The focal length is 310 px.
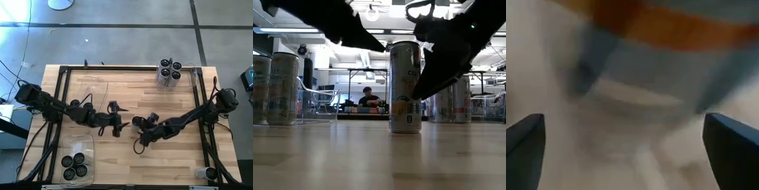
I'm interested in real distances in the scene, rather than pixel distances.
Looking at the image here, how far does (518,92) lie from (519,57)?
22mm

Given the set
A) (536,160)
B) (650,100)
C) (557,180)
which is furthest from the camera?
(650,100)

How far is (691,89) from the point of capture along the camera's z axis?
0.185 m

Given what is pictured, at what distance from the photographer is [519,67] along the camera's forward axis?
6.78 inches

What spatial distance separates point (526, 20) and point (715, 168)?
0.453 ft

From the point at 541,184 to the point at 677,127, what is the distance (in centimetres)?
7.9

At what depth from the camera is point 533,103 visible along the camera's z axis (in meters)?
0.168

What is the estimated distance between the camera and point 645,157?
16.9cm

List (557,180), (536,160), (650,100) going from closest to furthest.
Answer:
(536,160)
(557,180)
(650,100)

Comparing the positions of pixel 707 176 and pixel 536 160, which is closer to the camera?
pixel 536 160

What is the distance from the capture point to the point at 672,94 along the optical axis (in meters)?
0.182

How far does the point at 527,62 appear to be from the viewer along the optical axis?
0.174 meters

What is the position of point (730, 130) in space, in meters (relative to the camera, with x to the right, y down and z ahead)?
(0.027, 0.010, 0.092)

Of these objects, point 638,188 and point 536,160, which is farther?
point 638,188

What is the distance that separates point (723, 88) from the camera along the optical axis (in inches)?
7.41

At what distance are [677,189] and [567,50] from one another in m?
0.097

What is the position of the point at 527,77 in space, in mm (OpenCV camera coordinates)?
(-60, -10, 171)

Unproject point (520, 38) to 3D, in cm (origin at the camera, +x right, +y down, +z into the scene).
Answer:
(-6.7, -3.3, 17.7)

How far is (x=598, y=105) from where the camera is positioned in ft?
0.568

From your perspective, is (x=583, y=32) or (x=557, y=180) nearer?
(x=557, y=180)

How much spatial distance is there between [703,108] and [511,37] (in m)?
0.119

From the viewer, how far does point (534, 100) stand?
0.168 metres

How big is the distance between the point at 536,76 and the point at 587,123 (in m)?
0.040
